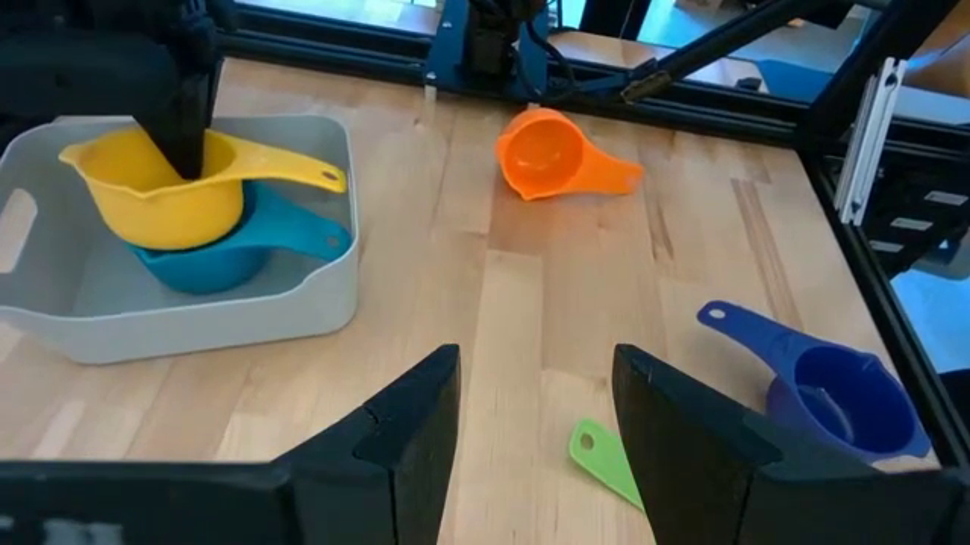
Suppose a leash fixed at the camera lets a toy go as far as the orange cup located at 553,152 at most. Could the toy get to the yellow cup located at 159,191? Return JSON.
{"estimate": "yes"}
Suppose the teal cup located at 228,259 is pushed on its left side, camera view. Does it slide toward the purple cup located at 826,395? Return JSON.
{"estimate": "yes"}
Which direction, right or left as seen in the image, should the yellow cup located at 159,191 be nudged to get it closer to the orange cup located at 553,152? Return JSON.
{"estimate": "right"}
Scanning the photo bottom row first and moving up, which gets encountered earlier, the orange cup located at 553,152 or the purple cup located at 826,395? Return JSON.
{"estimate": "the purple cup"}
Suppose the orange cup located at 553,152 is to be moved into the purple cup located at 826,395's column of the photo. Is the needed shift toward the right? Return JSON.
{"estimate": "yes"}
